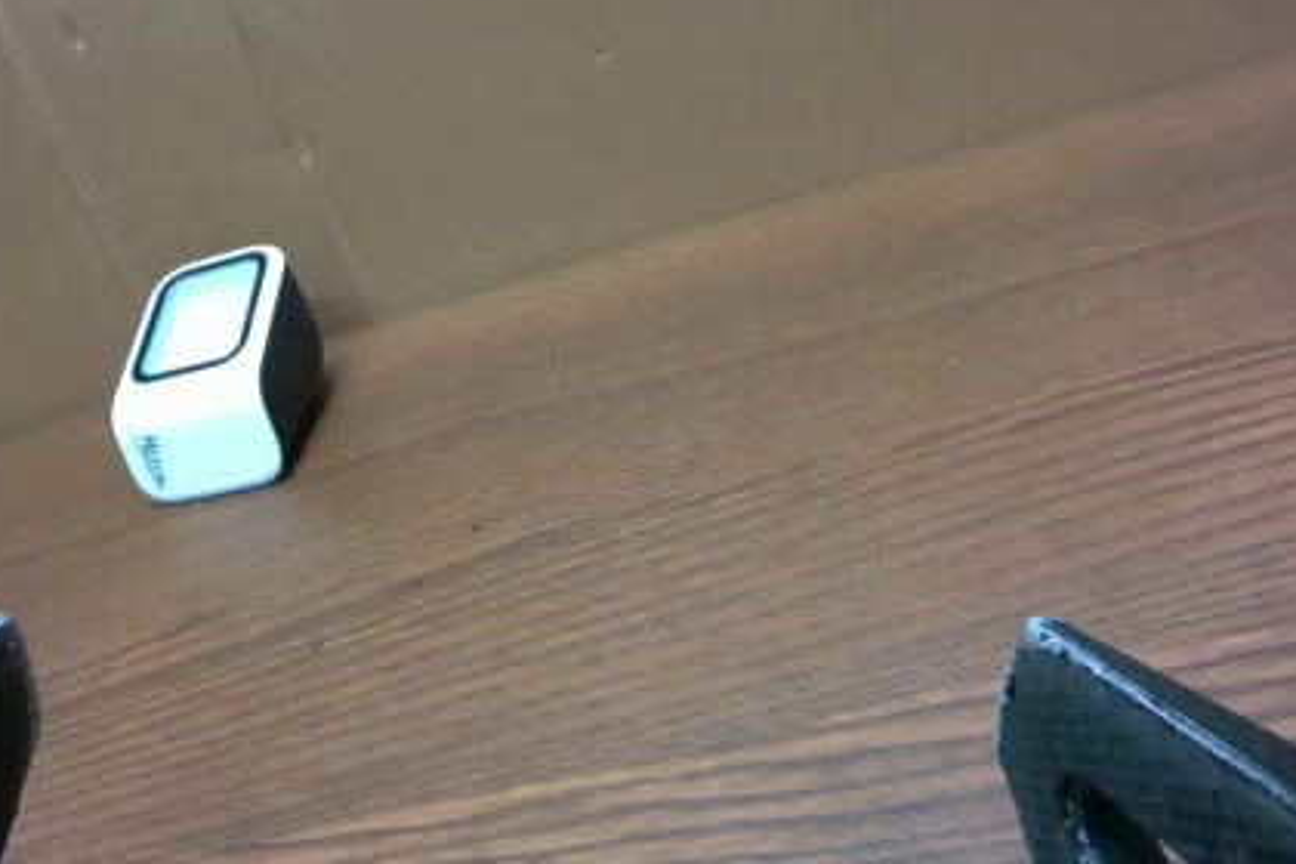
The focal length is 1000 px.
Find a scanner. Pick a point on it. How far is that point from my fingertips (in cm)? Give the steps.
Where the fingertips would meet: pixel (509, 670), depth ≈ 9.5 cm
Scanner: pixel (211, 374), depth ≈ 50.9 cm
Ahead = object depth − fingertip depth = 50.9 − 9.5 = 41.4 cm
Right of the fingertips ≈ -15.3 cm
Down from the fingertips ≈ 0.2 cm
Straight-line distance = √(ahead² + right² + down²) = √(41.4² + (-15.3)² + 0.2²) = 44.1 cm
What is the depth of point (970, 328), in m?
0.433
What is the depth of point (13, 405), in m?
0.710
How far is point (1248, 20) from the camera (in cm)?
56.3
